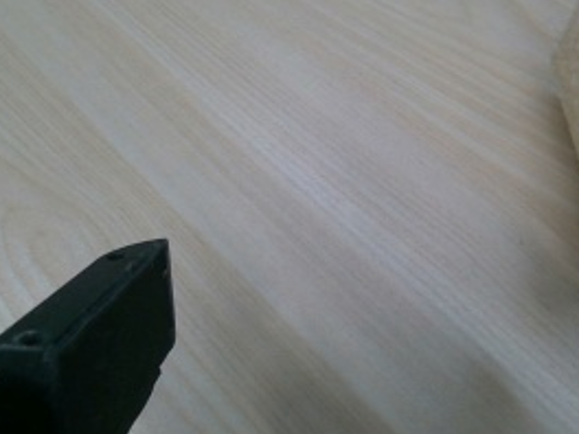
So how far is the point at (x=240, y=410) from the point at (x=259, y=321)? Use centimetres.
2.3 centimetres.
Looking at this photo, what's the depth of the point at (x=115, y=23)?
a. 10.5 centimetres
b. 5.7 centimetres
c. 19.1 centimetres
c
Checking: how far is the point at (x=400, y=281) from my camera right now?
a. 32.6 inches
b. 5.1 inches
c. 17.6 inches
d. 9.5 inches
b
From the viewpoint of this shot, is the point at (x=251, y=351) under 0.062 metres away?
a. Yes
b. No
b
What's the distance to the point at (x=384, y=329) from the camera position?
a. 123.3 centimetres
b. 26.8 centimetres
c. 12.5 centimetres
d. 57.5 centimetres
c
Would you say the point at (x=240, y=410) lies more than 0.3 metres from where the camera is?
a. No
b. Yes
a
